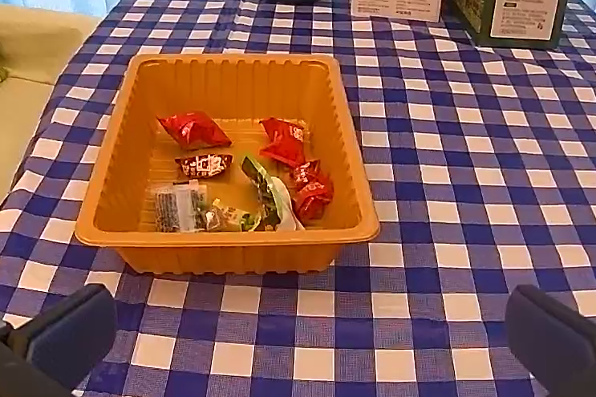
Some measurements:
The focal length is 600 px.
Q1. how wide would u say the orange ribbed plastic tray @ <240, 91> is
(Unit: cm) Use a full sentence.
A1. The true width of the orange ribbed plastic tray @ <240, 91> is 21.5 cm.

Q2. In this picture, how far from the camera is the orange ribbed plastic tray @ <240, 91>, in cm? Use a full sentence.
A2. The orange ribbed plastic tray @ <240, 91> lies at roughly 62.3 cm from the camera.

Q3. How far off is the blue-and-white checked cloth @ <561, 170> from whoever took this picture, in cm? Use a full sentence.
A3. The camera is separated from the blue-and-white checked cloth @ <561, 170> by 58.7 cm.

